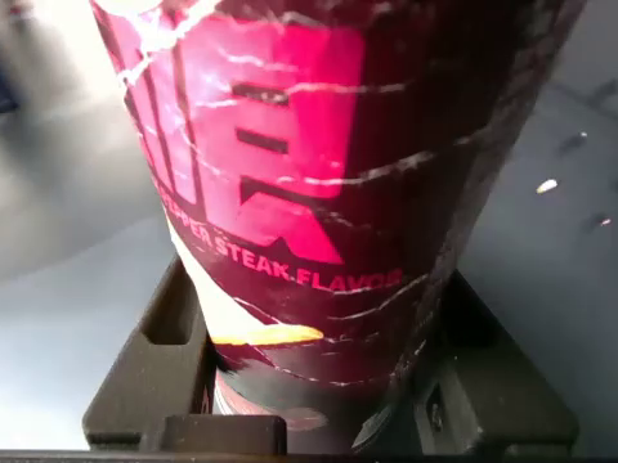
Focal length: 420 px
What distance separates the spot at (534, 300) from the camera?
about 19.8 centimeters

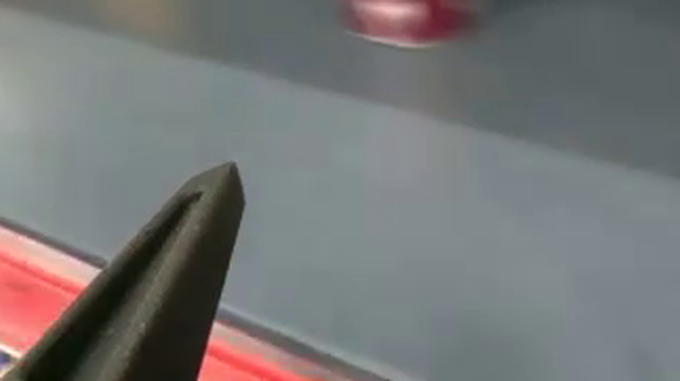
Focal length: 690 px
What distance separates the spot at (300, 118) from the camera?
about 32.8 centimeters

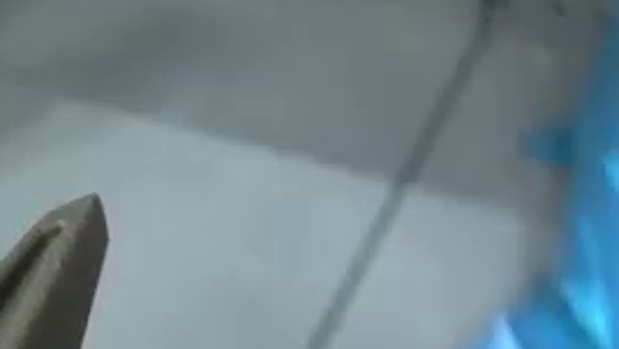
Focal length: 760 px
What distance separates the spot at (303, 285) from the camera?
about 28.2 centimeters

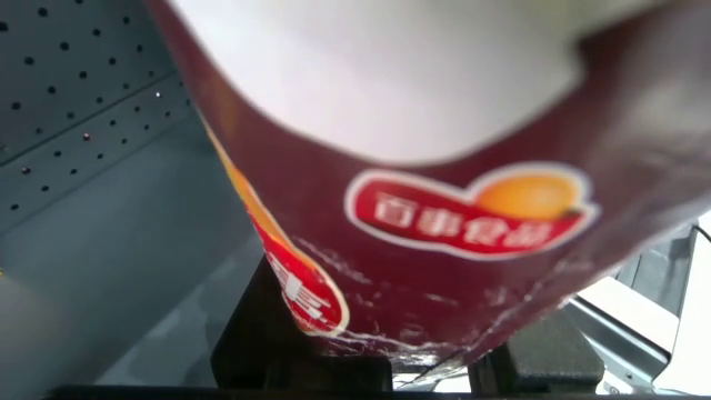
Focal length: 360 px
What distance separates the spot at (129, 123) from the camera?
about 32.2 centimeters

